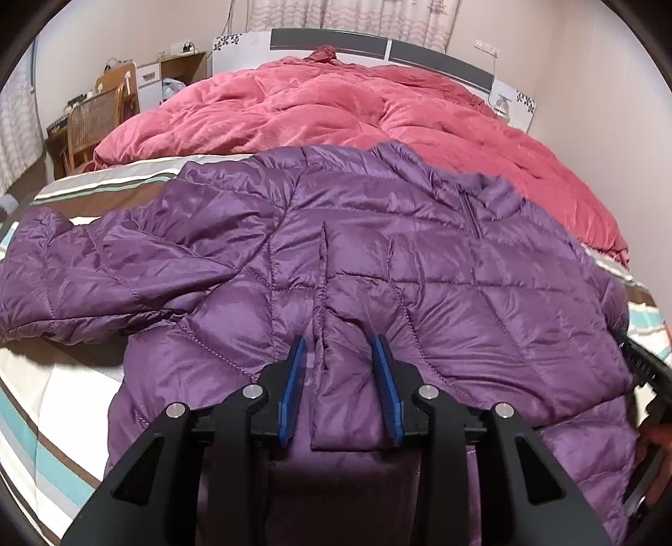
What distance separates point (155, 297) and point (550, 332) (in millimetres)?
228

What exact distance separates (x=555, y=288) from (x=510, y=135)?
87.8 cm

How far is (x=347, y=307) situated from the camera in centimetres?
12.1

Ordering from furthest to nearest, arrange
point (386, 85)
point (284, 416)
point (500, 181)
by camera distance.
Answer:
point (386, 85)
point (500, 181)
point (284, 416)

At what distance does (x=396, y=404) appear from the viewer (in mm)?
72

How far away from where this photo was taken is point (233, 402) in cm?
6.9

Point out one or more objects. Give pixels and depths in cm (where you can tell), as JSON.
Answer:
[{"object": "wicker chair", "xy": [92, 121]}, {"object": "big purple puffy jacket", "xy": [377, 261], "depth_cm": 14.5}, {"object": "pink quilt", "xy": [357, 114], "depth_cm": 48.9}]

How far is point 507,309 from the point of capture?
0.424 feet

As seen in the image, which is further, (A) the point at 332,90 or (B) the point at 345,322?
(A) the point at 332,90

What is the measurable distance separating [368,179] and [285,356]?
0.152 meters

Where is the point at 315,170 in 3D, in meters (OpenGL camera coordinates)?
(-0.016, 0.086, -0.187)

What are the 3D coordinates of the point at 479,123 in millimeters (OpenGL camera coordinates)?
(438, 486, -597)

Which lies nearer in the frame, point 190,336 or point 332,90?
point 190,336

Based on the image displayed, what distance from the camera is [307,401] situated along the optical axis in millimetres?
93

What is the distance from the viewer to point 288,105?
441 millimetres

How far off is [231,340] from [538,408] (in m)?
0.158

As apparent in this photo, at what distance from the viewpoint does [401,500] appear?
7.2 centimetres

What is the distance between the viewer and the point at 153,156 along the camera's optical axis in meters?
0.337
